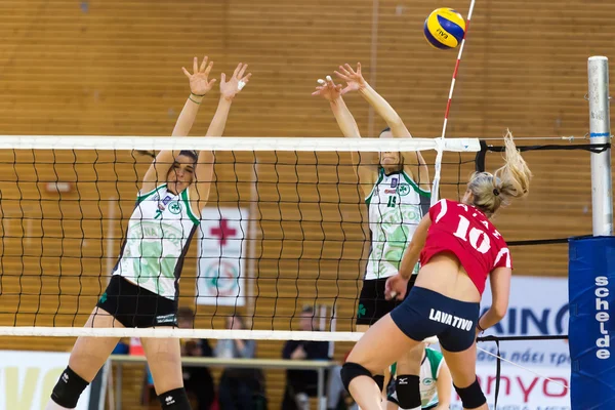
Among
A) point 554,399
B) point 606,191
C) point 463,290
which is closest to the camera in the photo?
point 463,290

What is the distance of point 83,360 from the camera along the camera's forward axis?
433 inches

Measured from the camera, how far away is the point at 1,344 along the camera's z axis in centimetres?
2106

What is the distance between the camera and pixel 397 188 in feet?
39.9

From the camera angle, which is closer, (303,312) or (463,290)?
(463,290)

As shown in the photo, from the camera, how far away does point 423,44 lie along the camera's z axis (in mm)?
21516

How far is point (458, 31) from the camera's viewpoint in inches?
508

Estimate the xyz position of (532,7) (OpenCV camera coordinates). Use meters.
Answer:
(2.76, -2.42, 21.31)

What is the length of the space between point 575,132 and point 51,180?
21.1 feet

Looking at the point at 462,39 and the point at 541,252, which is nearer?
the point at 462,39

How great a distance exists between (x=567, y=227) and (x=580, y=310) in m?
9.87

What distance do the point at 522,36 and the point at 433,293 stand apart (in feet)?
40.9

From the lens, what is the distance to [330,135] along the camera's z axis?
843 inches

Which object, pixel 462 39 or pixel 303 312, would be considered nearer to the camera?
pixel 462 39

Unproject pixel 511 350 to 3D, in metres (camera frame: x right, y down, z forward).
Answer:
(2.37, 1.68, 20.08)

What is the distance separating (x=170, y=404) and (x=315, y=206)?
10.7m

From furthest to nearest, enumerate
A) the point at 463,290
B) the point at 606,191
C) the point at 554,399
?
1. the point at 554,399
2. the point at 606,191
3. the point at 463,290

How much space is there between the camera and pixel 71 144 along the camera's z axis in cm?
1180

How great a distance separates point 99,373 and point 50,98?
5.41 m

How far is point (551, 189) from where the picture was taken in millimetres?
21250

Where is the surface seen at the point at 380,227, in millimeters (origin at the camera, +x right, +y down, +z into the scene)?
(512, 154, 12109)

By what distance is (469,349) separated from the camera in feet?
31.4

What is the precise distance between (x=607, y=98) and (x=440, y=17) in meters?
1.84
